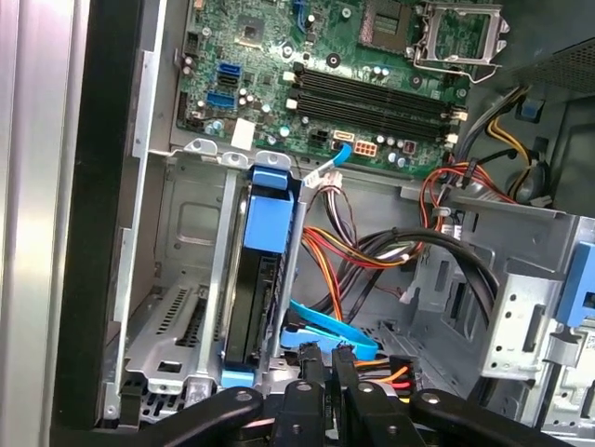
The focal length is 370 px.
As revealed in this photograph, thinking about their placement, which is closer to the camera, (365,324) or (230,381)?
(230,381)

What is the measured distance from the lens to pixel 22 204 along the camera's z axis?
32.3 cm

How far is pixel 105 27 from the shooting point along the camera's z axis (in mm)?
148

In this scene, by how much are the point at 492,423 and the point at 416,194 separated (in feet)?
0.904

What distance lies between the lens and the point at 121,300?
0.174 metres

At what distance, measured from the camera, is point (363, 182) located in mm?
351

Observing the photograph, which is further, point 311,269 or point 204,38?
point 311,269

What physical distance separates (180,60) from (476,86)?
27.2cm

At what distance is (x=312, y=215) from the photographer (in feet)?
1.152

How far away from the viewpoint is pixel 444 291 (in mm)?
319

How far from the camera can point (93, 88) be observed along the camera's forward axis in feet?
0.497

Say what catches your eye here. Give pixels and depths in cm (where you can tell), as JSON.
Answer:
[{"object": "blue flat cable", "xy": [325, 330]}, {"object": "disk", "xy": [253, 289], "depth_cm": 19.7}]

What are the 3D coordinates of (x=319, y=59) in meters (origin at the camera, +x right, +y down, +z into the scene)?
(0.019, -0.147, 0.318)

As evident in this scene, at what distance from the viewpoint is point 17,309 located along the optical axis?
1.102 ft

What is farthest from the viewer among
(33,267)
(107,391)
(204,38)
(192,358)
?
(33,267)

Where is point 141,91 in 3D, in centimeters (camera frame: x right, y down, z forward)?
(-6.8, -6.0, 16.0)

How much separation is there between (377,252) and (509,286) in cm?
11.7

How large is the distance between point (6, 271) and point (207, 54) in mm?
265
